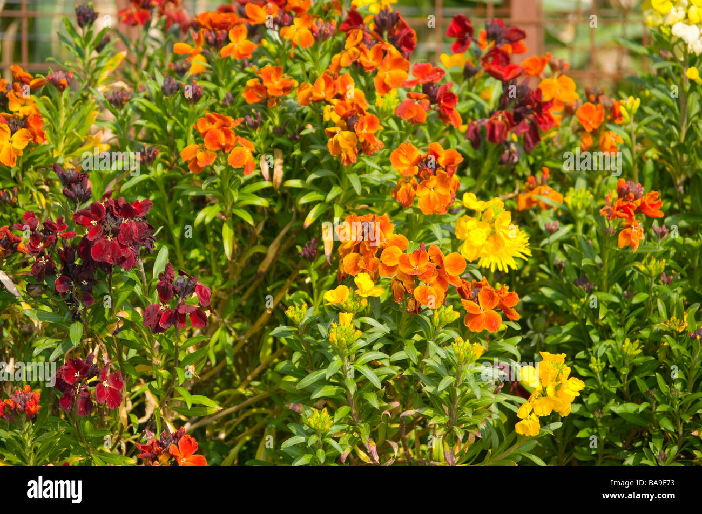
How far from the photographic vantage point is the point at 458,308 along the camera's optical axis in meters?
2.09

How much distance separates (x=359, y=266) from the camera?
1.89 metres

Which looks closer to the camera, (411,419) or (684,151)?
(411,419)

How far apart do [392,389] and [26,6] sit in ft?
10.0

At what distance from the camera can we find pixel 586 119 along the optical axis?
2.61m

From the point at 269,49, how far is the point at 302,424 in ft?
4.29

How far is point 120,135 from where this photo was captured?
2.42 m

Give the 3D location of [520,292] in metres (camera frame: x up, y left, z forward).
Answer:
(-0.13, -0.63, 2.57)

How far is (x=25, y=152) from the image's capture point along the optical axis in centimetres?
230

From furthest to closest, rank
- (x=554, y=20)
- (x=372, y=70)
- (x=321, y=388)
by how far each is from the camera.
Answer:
(x=554, y=20) → (x=372, y=70) → (x=321, y=388)

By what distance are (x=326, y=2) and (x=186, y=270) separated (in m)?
1.08

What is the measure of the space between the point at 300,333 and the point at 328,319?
0.31 feet

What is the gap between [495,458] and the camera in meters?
1.92

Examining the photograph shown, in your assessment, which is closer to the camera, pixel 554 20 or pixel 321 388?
pixel 321 388

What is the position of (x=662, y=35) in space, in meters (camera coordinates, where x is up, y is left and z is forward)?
(0.82, -1.16, 2.59)

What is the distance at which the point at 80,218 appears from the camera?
178 cm

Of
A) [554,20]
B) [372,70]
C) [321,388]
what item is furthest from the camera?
[554,20]

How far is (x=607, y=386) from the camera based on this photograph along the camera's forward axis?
215cm

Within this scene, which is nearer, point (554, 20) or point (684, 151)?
point (684, 151)

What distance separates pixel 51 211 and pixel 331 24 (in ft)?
3.75

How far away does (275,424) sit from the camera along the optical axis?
7.15ft

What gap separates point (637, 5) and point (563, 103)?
5107 mm

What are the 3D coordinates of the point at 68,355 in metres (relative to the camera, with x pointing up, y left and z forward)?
(-0.31, 0.88, 2.18)
